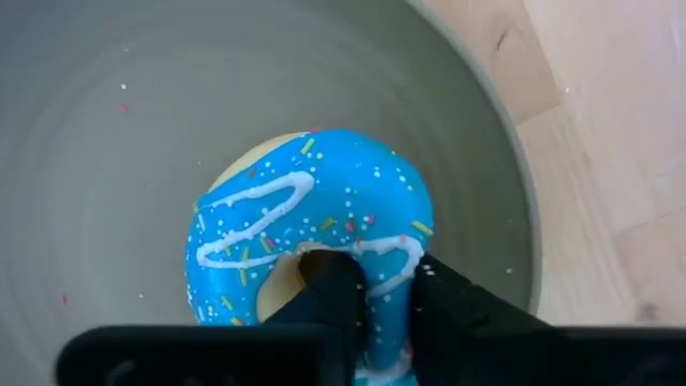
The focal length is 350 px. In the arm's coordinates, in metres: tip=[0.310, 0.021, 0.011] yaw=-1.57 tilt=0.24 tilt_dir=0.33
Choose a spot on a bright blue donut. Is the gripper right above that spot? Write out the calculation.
Bright blue donut: pixel (311, 214)
Spot straight below the gripper: (378, 253)
Gap right in the image ≈ -0.017 m
Gap up in the image ≈ 0.017 m
Image right, in the arm's axes = (cos(yaw), sin(yaw)) = (cos(-1.57), sin(-1.57)) = (0.001, -1.000)
Image up, in the arm's axes = (-sin(yaw), cos(yaw)) = (1.000, 0.001)
Move = gap right * image right + gap up * image up = -0.017 * (0.001, -1.000) + 0.017 * (1.000, 0.001) = (0.017, 0.017) m
New position = tip + move = (0.310, 0.021) + (0.017, 0.017) = (0.327, 0.038) m
Length of the move = sqrt(0.017^2 + 0.017^2) = 0.024 m
Lined up (within 0.02 m)? 0.024 >= 0.02, so no
